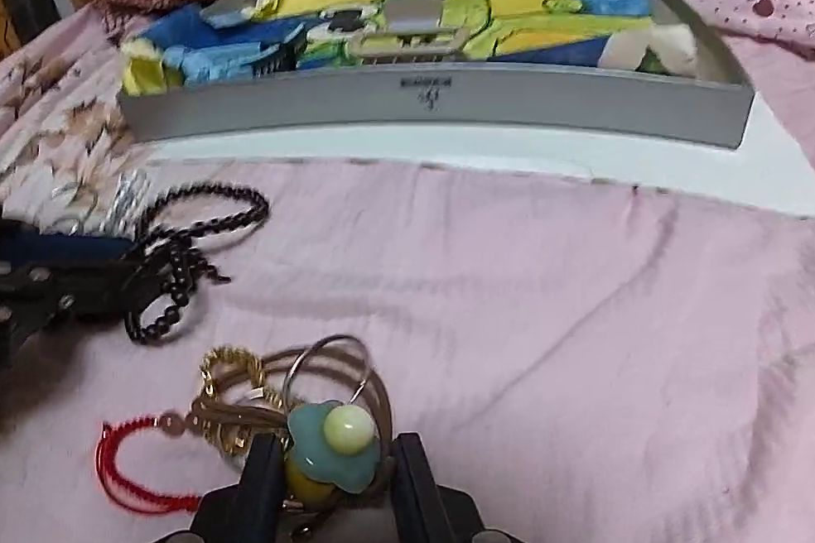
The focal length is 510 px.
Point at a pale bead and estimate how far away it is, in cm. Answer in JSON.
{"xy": [350, 428], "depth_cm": 11.1}
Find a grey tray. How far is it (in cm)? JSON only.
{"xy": [456, 92], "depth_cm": 21.1}
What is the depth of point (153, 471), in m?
0.139
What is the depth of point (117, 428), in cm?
15.0
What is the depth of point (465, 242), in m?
0.175
